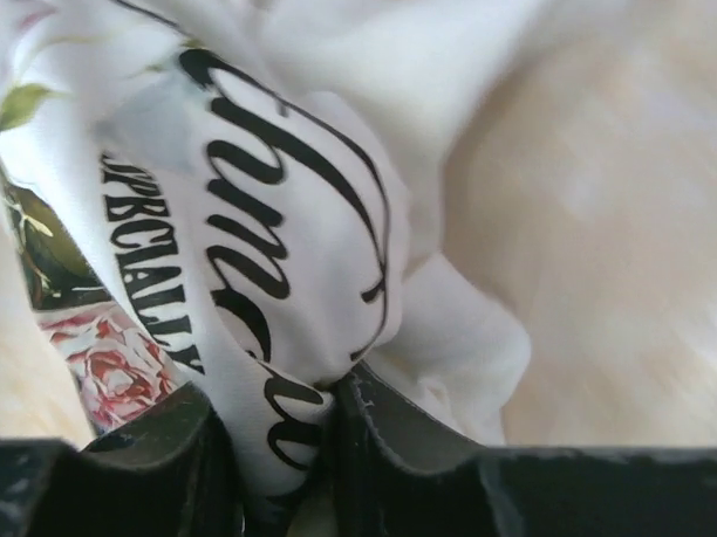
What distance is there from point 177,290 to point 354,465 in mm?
45

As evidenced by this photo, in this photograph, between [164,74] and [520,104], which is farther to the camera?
[520,104]

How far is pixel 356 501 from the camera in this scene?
0.092 metres

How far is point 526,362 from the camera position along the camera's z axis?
0.161 meters

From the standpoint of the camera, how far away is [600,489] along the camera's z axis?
0.034 meters

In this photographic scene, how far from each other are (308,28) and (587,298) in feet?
0.395

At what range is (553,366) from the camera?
0.160 meters

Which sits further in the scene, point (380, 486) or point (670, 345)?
point (670, 345)

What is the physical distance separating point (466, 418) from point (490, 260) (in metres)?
0.050

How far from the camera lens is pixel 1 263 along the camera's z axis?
0.252m

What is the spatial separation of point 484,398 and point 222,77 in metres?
0.121

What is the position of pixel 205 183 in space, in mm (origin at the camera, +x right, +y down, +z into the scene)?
(-29, -16, 94)

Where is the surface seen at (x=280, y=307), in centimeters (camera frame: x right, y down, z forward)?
(-1.5, 0.8, 9.7)

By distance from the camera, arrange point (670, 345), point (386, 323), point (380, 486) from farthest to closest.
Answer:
point (670, 345), point (386, 323), point (380, 486)

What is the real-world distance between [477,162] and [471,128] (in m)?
0.010

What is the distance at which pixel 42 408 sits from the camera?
0.256 metres

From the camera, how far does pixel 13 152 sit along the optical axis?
0.285ft

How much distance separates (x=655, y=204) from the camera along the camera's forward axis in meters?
0.145

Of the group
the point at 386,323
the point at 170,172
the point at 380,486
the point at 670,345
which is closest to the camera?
the point at 380,486

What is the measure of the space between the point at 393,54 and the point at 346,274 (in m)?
0.086

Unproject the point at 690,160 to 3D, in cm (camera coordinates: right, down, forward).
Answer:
(8.6, -2.8, 14.1)

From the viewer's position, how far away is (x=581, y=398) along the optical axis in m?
0.158

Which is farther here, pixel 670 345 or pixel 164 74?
pixel 670 345
